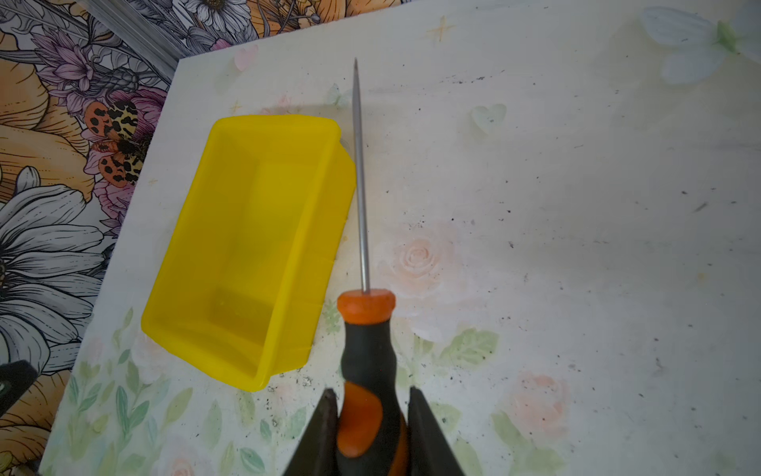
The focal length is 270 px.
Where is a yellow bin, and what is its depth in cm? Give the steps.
Pixel: (234, 306)
Edges: (179, 215), (331, 270)
Size in pixels = sqrt((331 - 179)^2 + (270 - 215)^2) = 162 px
Actual size: about 18.3 cm
Distance from the camera = focal length * actual size / size in pixels = 270 * 18.3 / 162 = 30.5 cm
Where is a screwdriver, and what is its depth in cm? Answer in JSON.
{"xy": [371, 438], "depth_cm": 7.6}
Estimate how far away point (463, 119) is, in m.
0.289
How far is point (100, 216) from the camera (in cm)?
49.3
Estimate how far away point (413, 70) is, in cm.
32.7
